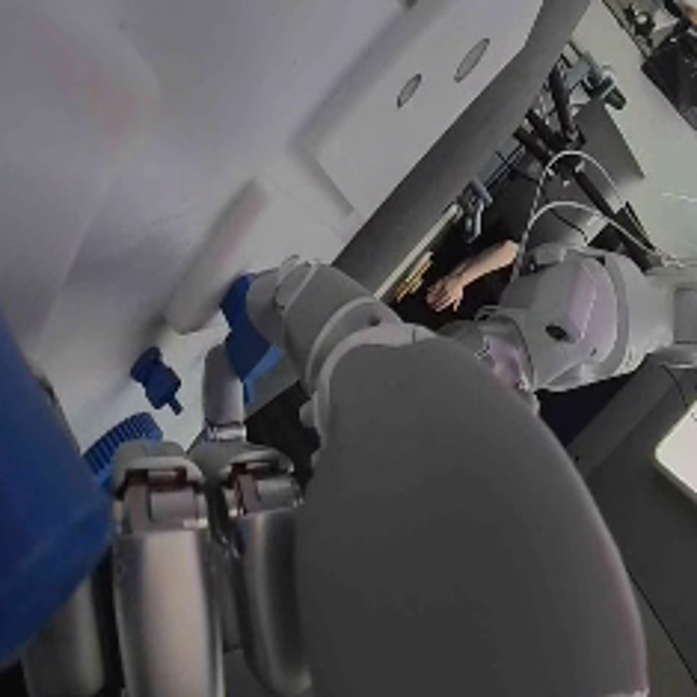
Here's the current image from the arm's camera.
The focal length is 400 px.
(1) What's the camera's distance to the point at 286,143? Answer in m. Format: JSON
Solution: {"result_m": 0.120}
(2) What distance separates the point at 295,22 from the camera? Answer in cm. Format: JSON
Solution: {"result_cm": 8.3}
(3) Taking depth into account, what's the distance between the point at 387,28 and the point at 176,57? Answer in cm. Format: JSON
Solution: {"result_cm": 7.5}
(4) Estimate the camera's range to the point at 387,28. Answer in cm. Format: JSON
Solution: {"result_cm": 11.3}
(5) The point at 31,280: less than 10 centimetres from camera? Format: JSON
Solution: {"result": true}
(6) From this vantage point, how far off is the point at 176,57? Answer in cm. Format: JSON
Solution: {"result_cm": 6.4}
